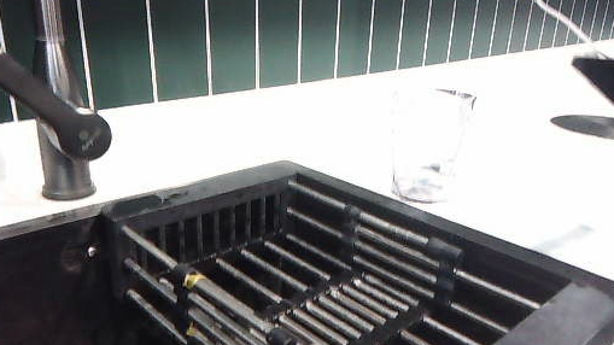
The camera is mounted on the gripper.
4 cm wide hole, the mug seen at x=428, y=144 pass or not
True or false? false
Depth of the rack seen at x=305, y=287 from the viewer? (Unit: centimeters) around 51.5 cm
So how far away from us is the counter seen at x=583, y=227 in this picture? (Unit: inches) around 19.9 in
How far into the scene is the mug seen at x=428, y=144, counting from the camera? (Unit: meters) around 0.515 m
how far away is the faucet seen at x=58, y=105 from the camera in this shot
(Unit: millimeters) around 427 mm
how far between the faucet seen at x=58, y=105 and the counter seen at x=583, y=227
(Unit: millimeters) around 465 mm
